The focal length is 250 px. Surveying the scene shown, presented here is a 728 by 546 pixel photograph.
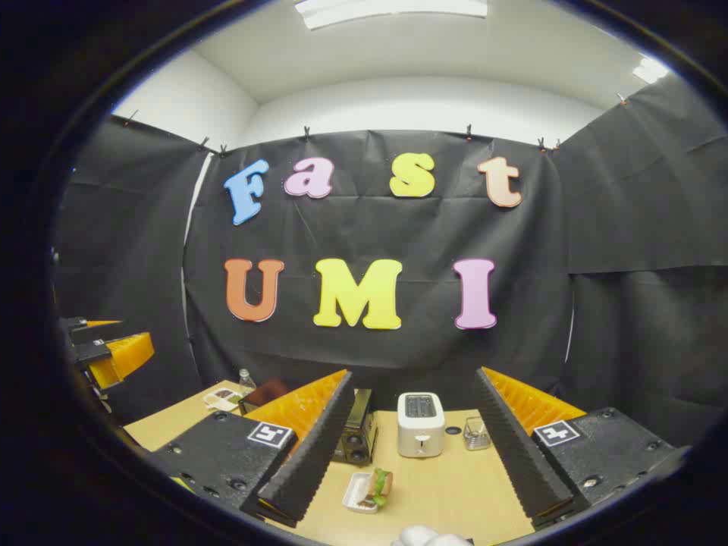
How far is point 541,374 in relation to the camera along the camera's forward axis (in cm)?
73.1

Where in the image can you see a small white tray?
(359, 493)

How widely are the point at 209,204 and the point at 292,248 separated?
503 mm

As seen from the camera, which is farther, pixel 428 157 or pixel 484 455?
pixel 428 157

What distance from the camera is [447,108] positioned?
993 millimetres

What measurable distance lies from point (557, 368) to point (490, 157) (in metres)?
1.129

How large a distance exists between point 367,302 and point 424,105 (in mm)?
1228

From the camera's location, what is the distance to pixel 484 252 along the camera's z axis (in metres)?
0.856

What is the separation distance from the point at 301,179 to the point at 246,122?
65.9 centimetres

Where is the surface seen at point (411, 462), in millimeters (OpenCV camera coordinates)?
(99, 596, 468)

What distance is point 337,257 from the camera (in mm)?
989

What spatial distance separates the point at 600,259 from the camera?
538 millimetres

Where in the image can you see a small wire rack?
(477, 433)

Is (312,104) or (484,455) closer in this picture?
(484,455)

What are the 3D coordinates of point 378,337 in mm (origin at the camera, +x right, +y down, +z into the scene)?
(52, 282, 907)

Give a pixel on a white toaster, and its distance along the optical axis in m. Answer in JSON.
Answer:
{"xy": [420, 425], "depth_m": 0.495}

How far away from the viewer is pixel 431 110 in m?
1.009

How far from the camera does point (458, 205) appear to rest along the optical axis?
906 millimetres

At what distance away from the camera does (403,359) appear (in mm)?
875

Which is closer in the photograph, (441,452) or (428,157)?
(441,452)
